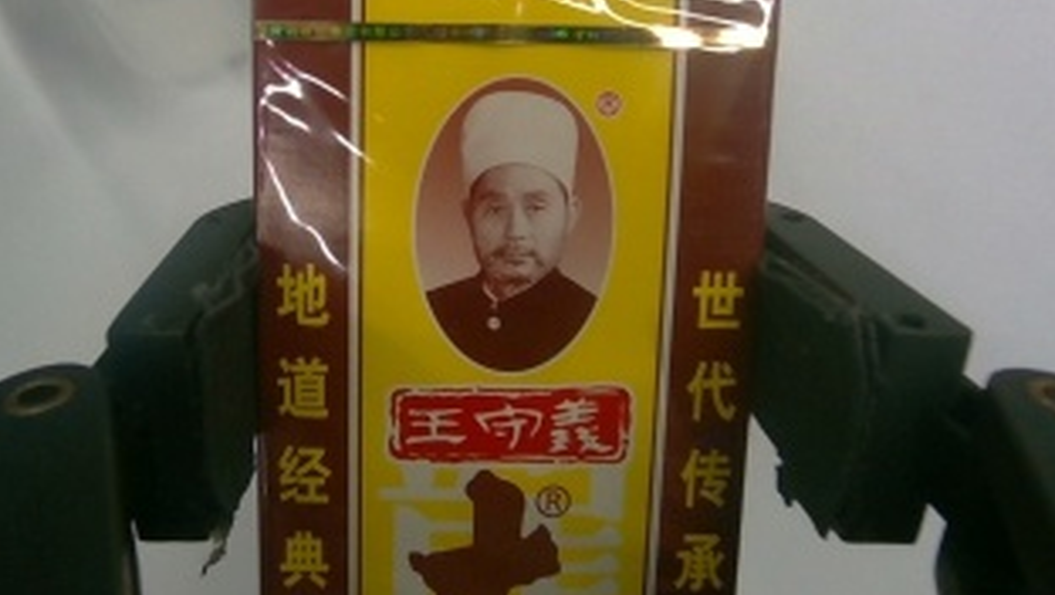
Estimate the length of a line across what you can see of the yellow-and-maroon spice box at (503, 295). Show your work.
Actual size ≈ 5.6 cm
Endpoints: (262, 295), (748, 295)
Size in the image = 748 - 262 = 486 px
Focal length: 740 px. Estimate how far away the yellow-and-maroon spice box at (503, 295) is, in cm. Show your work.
Depth = focal length * actual size / size in the image = 740 * 5.6 / 486 = 8.5 cm
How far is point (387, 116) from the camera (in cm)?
8.1
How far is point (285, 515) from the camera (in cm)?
8.6
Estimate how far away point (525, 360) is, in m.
0.085
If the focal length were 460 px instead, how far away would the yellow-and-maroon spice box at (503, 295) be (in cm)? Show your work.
Depth = focal length * actual size / size in the image = 460 * 5.6 / 486 = 5.3 cm
